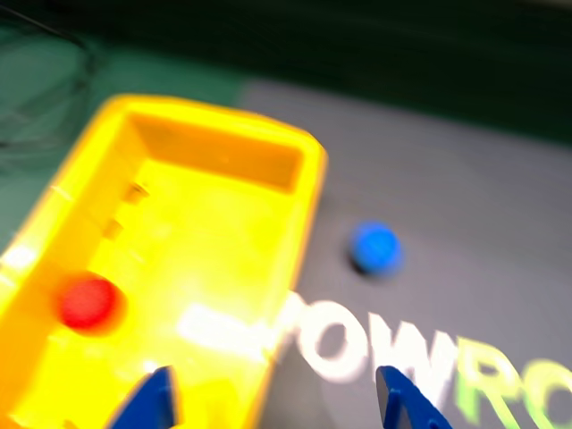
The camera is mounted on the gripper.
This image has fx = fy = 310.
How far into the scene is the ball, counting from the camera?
It's about 18.5 centimetres away.
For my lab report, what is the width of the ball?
Around 3.2 centimetres, I'd say.
